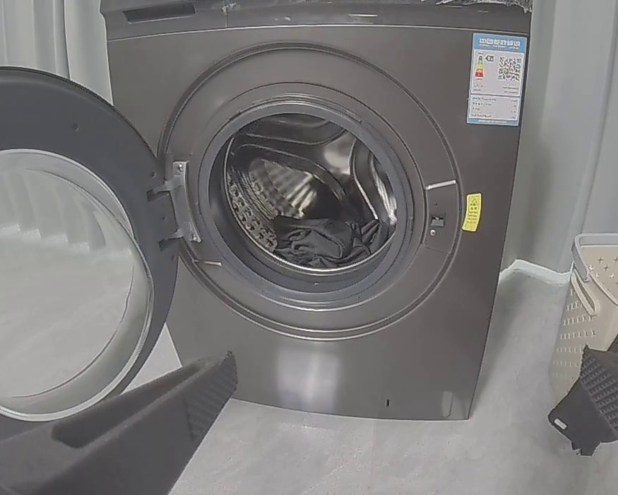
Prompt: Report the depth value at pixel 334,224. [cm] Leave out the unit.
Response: 71.5

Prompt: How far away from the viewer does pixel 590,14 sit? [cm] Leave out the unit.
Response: 64.2

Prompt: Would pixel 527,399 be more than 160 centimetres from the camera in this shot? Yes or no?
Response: no

